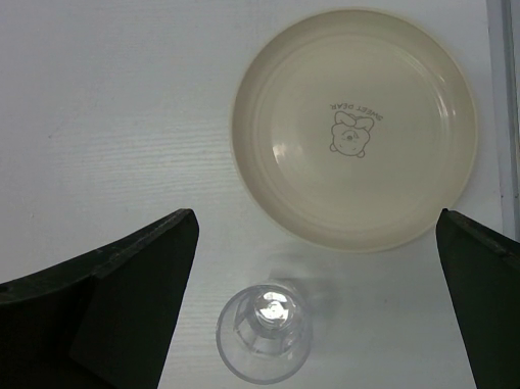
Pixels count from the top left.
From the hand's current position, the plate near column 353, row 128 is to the right.
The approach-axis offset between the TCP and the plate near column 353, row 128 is 16.3 cm.
